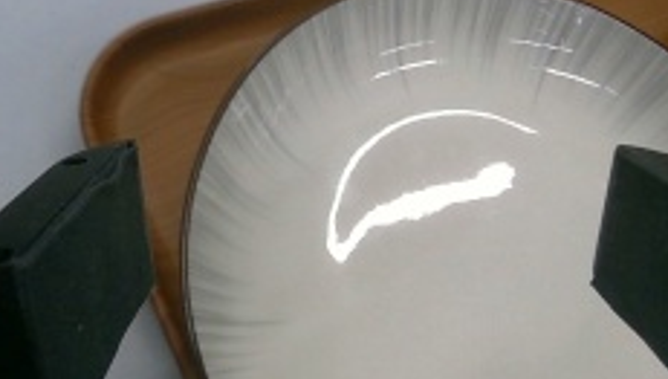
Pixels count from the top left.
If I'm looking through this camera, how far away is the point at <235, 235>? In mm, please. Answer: 155
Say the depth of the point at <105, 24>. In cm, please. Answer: 19.7
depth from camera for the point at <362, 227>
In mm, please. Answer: 176
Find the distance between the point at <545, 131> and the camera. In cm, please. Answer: 20.0
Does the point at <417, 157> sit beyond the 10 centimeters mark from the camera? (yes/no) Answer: yes
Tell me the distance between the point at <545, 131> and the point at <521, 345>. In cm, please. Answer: 6.8
